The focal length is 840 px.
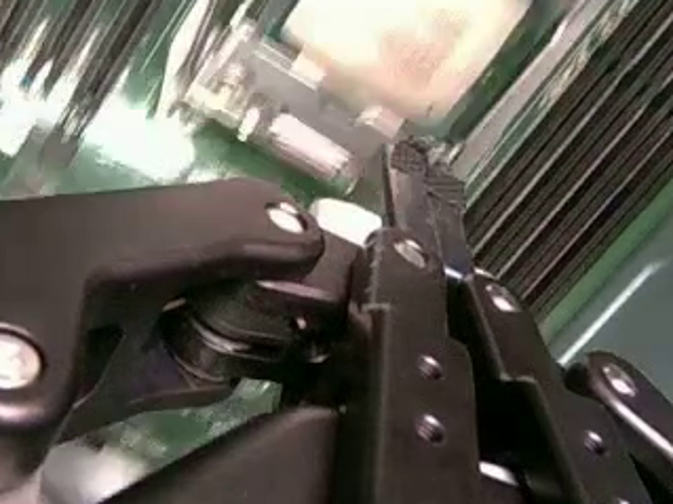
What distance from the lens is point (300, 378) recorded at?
0.389ft

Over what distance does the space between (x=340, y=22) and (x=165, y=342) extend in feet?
0.296

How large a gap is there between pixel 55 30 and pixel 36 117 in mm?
18

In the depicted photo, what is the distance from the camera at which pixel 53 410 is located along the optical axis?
2.77 inches

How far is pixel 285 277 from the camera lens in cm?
11.4

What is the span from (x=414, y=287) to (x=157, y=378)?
3.7 cm

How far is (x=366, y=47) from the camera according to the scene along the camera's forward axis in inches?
7.01

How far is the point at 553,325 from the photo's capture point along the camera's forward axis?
226mm

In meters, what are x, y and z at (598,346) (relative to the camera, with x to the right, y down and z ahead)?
(0.069, 0.025, 0.219)

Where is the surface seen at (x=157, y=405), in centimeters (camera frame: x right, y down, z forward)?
(-2.3, 2.0, 10.9)

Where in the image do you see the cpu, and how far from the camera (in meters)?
[412, 1], 0.174 meters

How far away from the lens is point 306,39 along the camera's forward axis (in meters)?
0.176

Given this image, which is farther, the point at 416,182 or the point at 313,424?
the point at 416,182

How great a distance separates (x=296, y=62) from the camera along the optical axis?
179 millimetres

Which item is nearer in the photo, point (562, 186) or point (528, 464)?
point (528, 464)

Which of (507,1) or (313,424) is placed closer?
(313,424)

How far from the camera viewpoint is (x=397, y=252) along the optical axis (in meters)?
0.125

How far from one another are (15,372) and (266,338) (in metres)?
0.048
